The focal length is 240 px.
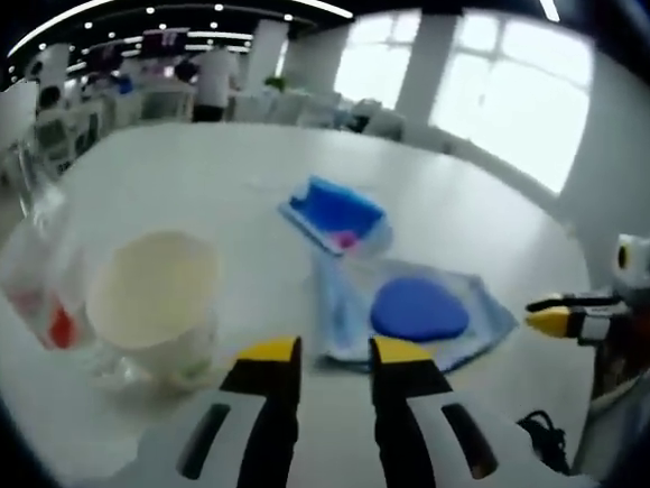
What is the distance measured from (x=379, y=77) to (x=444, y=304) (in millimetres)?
3831

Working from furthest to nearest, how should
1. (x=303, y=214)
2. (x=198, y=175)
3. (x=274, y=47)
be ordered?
(x=274, y=47) → (x=198, y=175) → (x=303, y=214)

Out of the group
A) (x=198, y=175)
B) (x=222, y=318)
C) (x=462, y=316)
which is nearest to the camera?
(x=222, y=318)

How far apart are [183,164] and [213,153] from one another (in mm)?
93

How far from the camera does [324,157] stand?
576mm

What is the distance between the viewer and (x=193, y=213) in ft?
0.877

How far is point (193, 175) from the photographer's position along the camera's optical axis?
34.9 cm

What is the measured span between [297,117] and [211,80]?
122.8cm

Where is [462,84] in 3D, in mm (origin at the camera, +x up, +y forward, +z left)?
(1805, 1917, -1550)

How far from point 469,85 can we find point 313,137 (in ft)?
7.925

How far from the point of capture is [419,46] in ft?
7.054

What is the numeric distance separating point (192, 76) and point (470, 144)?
9.304 feet

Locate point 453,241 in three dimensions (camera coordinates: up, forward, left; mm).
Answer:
(3, 364, -218)

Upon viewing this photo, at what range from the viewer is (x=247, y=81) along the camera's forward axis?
13.599ft

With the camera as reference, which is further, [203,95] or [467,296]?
[203,95]

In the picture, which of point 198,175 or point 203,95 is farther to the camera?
point 203,95

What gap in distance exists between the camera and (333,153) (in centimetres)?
63.4

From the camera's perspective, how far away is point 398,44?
2.462 metres

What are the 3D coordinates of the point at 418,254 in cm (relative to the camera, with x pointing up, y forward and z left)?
(-1.4, 30.8, -12.8)

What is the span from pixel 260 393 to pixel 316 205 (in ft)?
0.872

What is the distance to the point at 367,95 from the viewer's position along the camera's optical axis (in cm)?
322.4

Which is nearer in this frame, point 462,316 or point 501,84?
point 462,316

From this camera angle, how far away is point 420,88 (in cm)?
236.5
